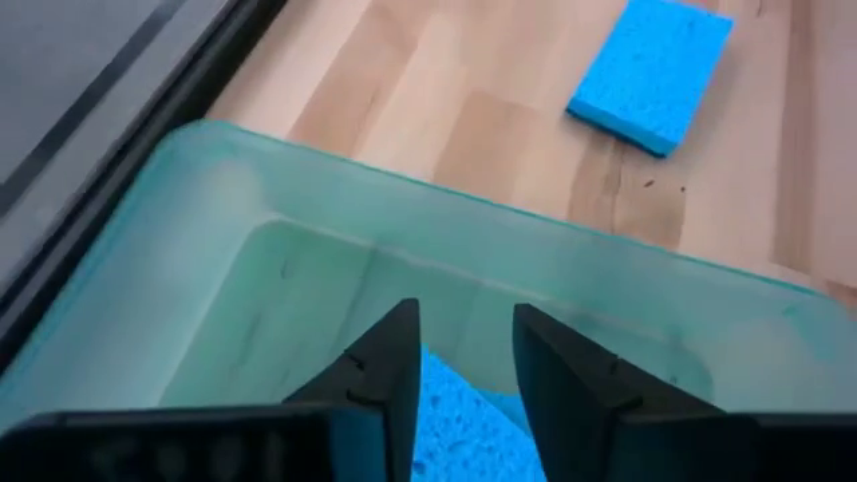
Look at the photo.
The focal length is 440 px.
Operator: Is the translucent green tray seen at (335,268) left or right of the fingertips from this viewpoint?
Robot: left
Operator: Compared to the translucent green tray seen at (335,268), is the blue sponge seen at (461,418) down or up on screen?
Robot: down
Operator: Is 7 in of forward travel too little to carry the fingertips to the point where they line up with the translucent green tray seen at (335,268)?
Robot: no
